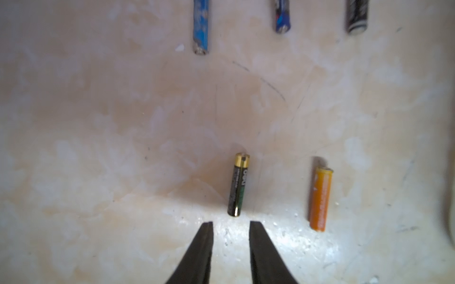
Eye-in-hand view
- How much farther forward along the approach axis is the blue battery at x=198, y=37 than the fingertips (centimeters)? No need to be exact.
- 7 centimeters
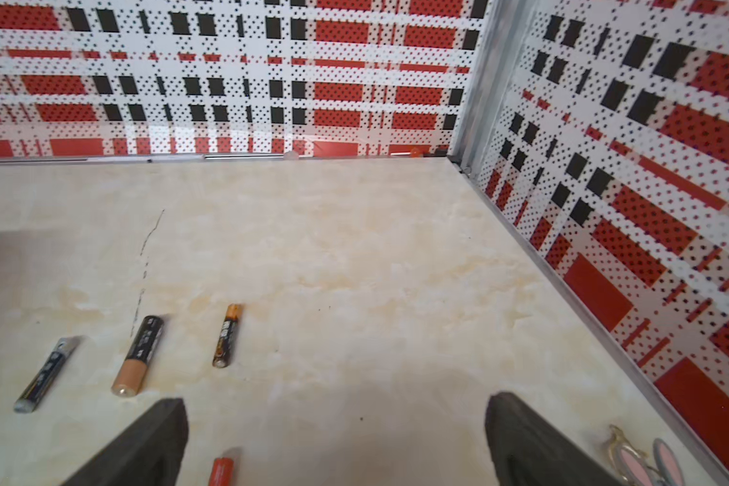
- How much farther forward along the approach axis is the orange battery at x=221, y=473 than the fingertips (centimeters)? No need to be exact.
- 3 centimeters
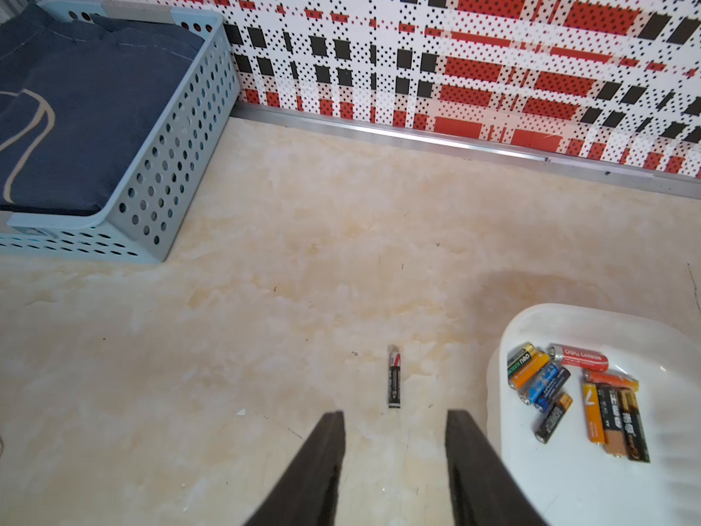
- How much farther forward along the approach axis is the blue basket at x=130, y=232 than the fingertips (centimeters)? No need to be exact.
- 17 centimeters
